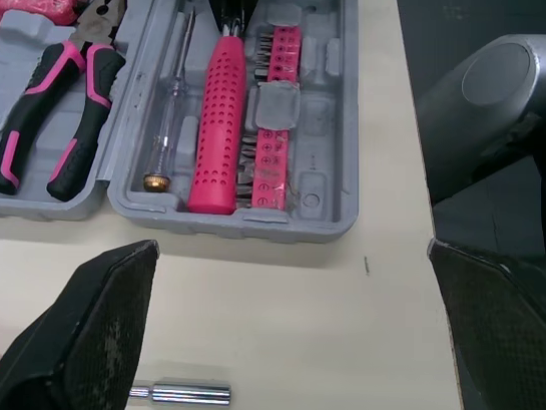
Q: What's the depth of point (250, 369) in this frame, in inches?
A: Roughly 7 in.
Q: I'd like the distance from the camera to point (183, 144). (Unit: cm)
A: About 21 cm.
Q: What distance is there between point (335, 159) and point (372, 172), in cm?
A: I get 2 cm.
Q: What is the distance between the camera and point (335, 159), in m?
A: Estimated at 0.21 m.
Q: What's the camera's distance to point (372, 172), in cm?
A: I'd say 22 cm.
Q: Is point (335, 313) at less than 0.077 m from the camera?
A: no
